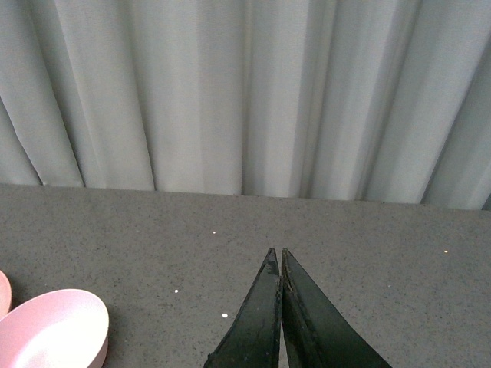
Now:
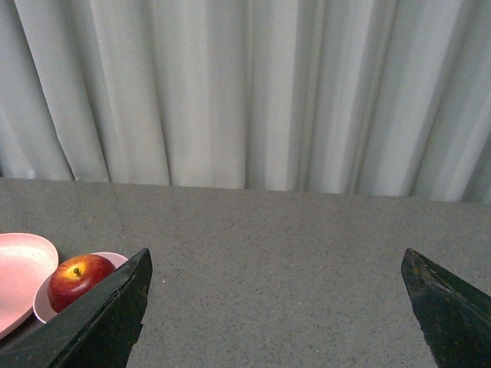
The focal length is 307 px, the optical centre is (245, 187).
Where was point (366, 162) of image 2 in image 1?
[378, 165]
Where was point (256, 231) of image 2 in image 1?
[257, 249]
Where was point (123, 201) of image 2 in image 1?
[99, 211]
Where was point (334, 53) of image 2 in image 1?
[350, 38]
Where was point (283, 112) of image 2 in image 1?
[288, 108]
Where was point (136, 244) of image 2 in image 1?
[113, 269]
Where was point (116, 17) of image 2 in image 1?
out of view
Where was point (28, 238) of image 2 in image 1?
out of view
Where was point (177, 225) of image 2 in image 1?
[163, 242]
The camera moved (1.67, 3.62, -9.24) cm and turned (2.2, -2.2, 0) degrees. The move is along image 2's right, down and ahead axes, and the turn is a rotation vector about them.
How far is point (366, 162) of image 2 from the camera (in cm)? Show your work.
Match in image 1: (378, 165)
Lens distortion: small
Corrected for the turn = (378, 165) rotated by (-2.2, 2.2, 0) degrees = (392, 177)
Disparity in x = 392 - 366 = 26 px
Pixels from centre = 392 - 245 = 147 px
Depth = (focal length * move right - pixels from centre * move ahead) / disparity = (307 * 1.67 - 147 * (-9.24)) / 26 = (512.69 - (-1358.28)) / 26 = 1870.97 / 26 = 72.0 cm
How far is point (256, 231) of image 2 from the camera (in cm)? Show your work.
Match in image 1: (257, 249)
Lens distortion: small
Corrected for the turn = (257, 249) rotated by (-2.2, 2.2, 0) degrees = (269, 262)
Disparity in y = 262 - 231 = 31 px
Pixels from centre = 262 - 187 = 75 px
Depth = (focal length * move down - pixels from centre * move ahead) / disparity = (307 * 3.62 - 75 * (-9.24)) / 31 = (1111.34 - (-693)) / 31 = 1804.34 / 31 = 58.2 cm
